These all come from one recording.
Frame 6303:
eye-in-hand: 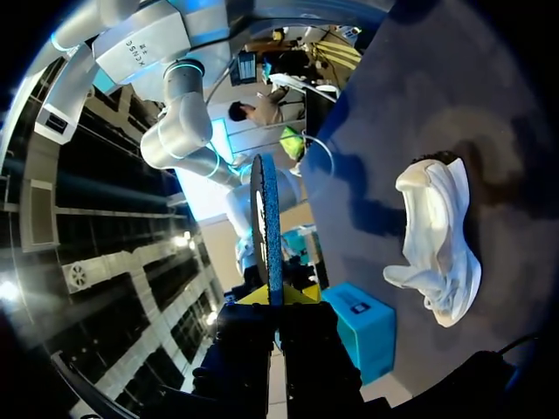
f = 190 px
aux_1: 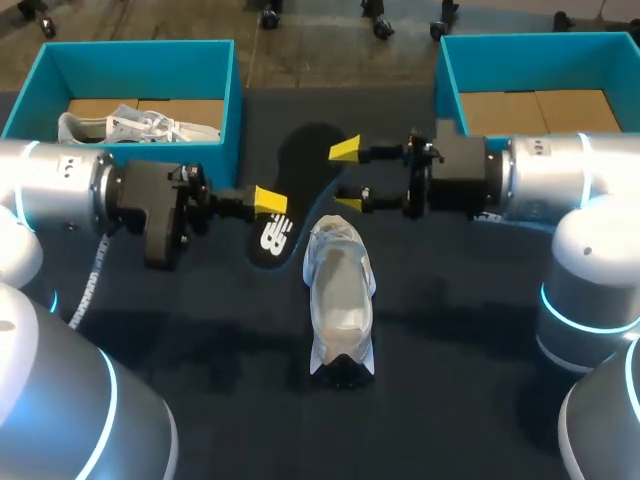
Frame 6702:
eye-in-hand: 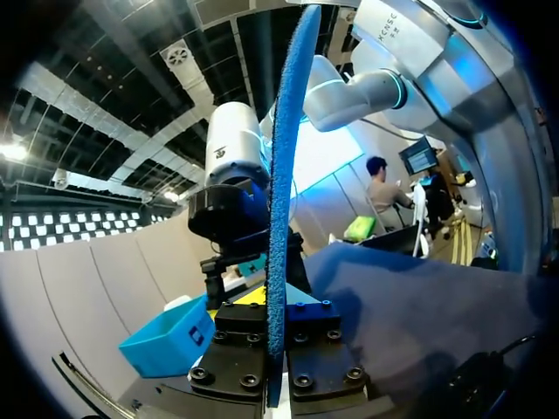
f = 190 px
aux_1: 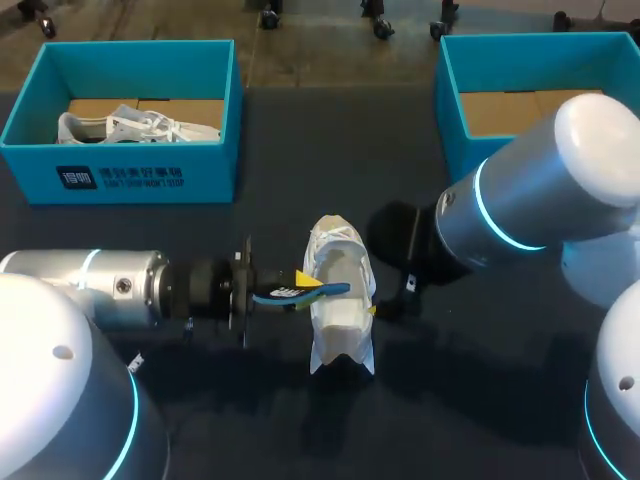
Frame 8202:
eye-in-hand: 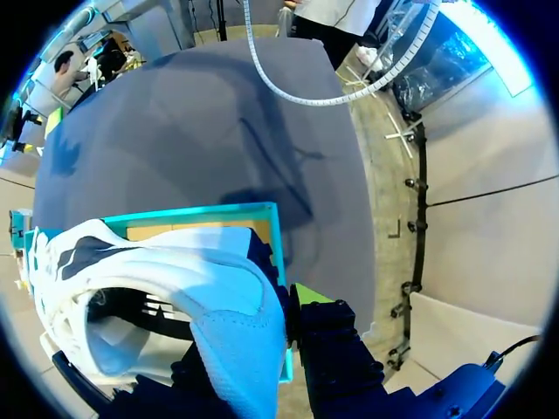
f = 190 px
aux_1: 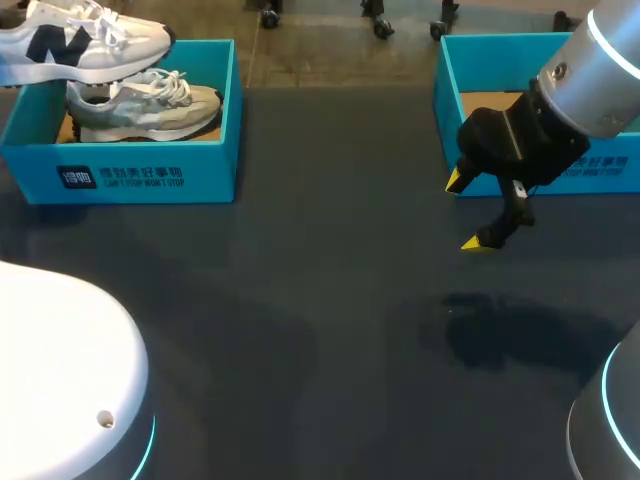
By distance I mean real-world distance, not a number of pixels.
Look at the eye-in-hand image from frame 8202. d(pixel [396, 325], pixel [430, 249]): 73 cm
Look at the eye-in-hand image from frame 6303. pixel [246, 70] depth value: 187 cm
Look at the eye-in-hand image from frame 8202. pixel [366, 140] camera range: 127 cm
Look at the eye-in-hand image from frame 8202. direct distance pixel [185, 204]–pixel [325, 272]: 34 cm
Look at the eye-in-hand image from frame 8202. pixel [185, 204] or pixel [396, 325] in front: pixel [185, 204]
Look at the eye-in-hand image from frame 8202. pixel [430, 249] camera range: 105 cm
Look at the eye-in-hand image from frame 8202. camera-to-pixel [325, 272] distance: 38 cm
